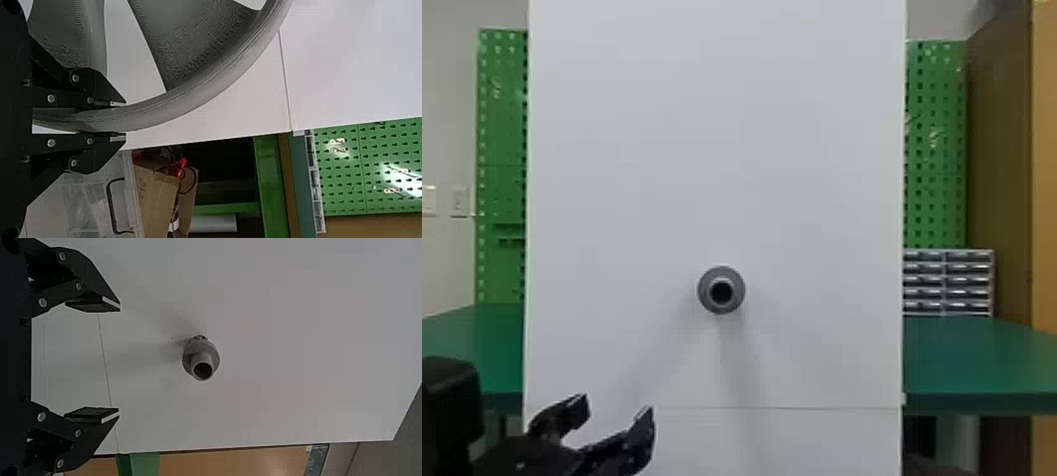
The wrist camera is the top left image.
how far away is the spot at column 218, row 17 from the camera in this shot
141 mm
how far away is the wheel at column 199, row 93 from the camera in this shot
121 mm
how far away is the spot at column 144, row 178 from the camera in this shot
780 mm
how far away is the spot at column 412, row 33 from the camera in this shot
351 mm
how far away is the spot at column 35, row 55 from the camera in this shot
96 mm
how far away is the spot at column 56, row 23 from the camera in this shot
141 mm
